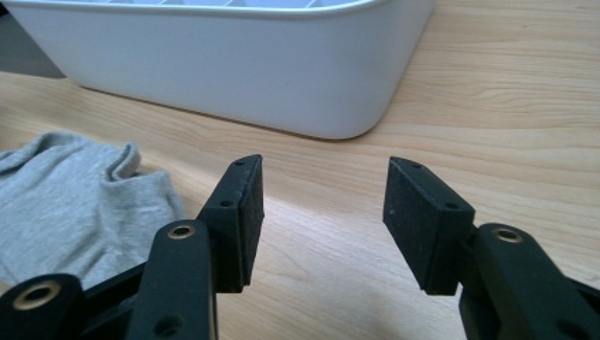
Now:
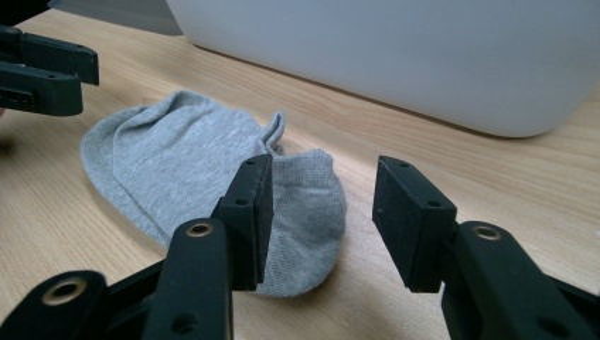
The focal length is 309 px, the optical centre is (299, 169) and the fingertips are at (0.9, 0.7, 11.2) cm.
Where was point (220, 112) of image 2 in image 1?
[89, 148]
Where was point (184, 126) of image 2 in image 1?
[50, 166]
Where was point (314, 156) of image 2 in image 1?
[144, 178]
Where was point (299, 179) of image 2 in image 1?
[133, 200]
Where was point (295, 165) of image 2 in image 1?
[127, 188]
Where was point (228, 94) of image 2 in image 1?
[106, 130]
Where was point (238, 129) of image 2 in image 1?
[101, 162]
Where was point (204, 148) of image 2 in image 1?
[66, 184]
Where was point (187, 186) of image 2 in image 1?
[40, 223]
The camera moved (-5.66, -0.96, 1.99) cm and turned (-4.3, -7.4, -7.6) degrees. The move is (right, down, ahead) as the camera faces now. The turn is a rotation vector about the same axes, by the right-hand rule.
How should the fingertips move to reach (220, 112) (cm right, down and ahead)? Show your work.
In image 1: (89, 148)
Lens distortion: small
Corrected for the turn = (89, 148) rotated by (4.3, 7.4, 7.6) degrees = (147, 104)
Shift in x = 147 − 220 = -73 px
Pixels from centre = 147 − 299 = -152 px
Depth = (focal length × move right − pixels from centre × move ahead) ÷ shift = (309 × (-5.66) − (-152) × 1.99) ÷ (-73) = (-1748.94 − (-302.48)) ÷ (-73) = -1446.46 ÷ (-73) = 19.8 cm
Right of the camera = (x − centre x) × depth ÷ focal length = (220 − 299) × 19.8 ÷ 309 = -5.1 cm
Down from the camera = (y − centre y) × depth ÷ focal length = (112 − 169) × 19.8 ÷ 309 = -3.7 cm
Offset = (right, down, depth) − fingertips = (-5.1, -3.7, 19.8) − (0.9, 0.7, 11.2) = (-6.0, -4.4, 8.6) cm
Is that point where the fingertips would close? no
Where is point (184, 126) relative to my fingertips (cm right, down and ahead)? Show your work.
In image 1: (50, 166)
Lens distortion: small
Corrected for the turn = (50, 166) rotated by (4.3, 7.4, 7.6) degrees = (112, 116)
Shift in x = 112 − 184 = -72 px
Pixels from centre = 112 − 299 = -187 px
Depth = (focal length × move right − pixels from centre × move ahead) ÷ shift = (309 × (-5.66) − (-187) × 1.99) ÷ (-72) = (-1748.94 − (-372.13)) ÷ (-72) = -1376.81 ÷ (-72) = 19.1 cm
Right of the camera = (x − centre x) × depth ÷ focal length = (184 − 299) × 19.1 ÷ 309 = -7.1 cm
Down from the camera = (y − centre y) × depth ÷ focal length = (126 − 169) × 19.1 ÷ 309 = -2.7 cm
Offset = (right, down, depth) − fingertips = (-7.1, -2.7, 19.1) − (0.9, 0.7, 11.2) = (-8.0, -3.4, 7.9) cm
Is that point where the fingertips would close? no
